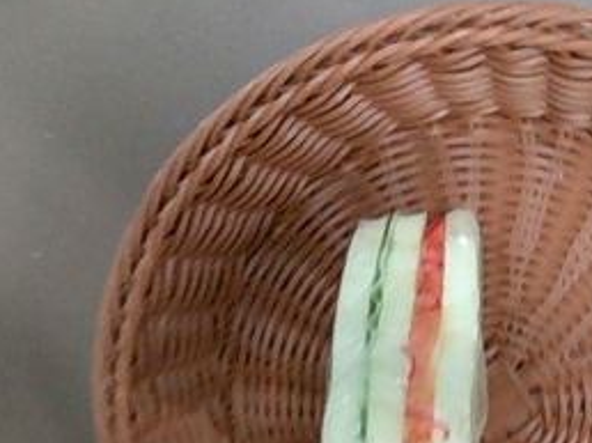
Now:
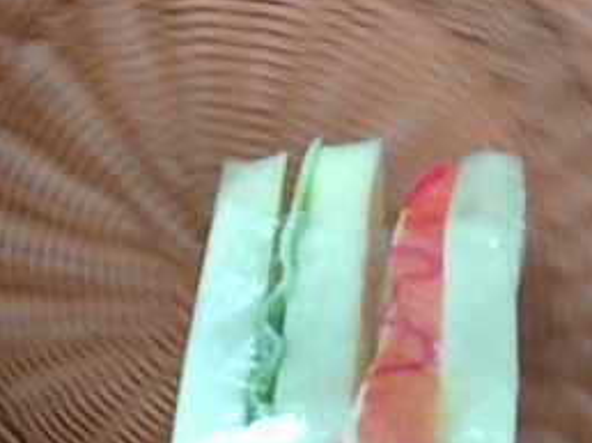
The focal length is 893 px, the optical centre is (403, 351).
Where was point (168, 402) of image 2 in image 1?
out of view
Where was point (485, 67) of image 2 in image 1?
out of view
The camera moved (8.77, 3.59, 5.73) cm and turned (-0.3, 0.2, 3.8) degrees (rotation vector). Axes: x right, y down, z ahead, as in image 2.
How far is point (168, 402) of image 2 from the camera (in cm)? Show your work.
Match in image 1: out of view, so can't triangulate
Depth ≈ 32.8 cm
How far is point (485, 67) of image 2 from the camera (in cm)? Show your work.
Match in image 1: out of view, so can't triangulate
Depth ≈ 28.3 cm
